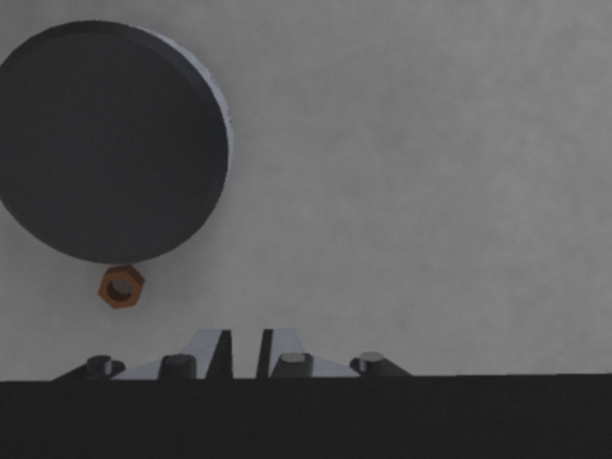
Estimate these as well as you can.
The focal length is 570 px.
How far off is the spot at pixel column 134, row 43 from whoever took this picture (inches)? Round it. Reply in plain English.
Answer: The z-distance from the camera to the spot at pixel column 134, row 43 is 7in.
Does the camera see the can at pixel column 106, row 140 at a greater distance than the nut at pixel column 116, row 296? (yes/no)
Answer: no
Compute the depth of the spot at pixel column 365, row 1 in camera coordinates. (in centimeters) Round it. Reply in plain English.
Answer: The estimated depth of the spot at pixel column 365, row 1 from the camera is 22cm.
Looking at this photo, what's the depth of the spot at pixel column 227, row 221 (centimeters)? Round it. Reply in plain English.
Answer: From the lens, the spot at pixel column 227, row 221 is about 24cm away.
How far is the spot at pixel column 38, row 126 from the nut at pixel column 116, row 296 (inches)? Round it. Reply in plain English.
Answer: The segment joining the spot at pixel column 38, row 126 and the nut at pixel column 116, row 296 has a length of 3in.
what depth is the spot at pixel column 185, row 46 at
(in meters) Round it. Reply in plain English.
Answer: Relative to the camera, the spot at pixel column 185, row 46 sits at a depth of 0.22m.
